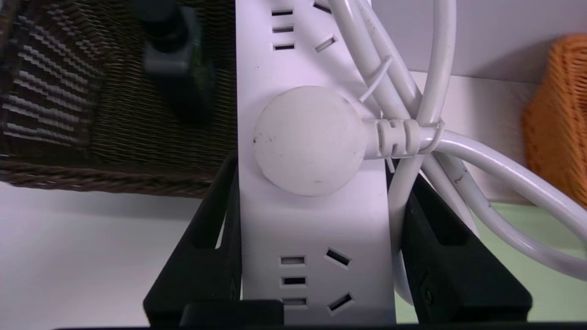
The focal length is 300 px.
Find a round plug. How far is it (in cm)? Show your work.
Pixel: (307, 140)
Edges: (326, 194), (355, 108)
Span in the image = sqrt((355 - 326)^2 + (194 - 108)^2) = 91 px
Physical span ≈ 2.7 cm
Distance from the camera = focal length * physical span / span in the image = 300 * 2.7 / 91 = 8.9 cm
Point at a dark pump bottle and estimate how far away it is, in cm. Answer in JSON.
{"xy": [177, 59], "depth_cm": 23.7}
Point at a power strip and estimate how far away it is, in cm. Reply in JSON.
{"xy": [311, 220], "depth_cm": 10.1}
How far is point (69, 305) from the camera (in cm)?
27.8
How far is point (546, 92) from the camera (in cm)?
30.6
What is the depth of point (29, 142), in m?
0.261
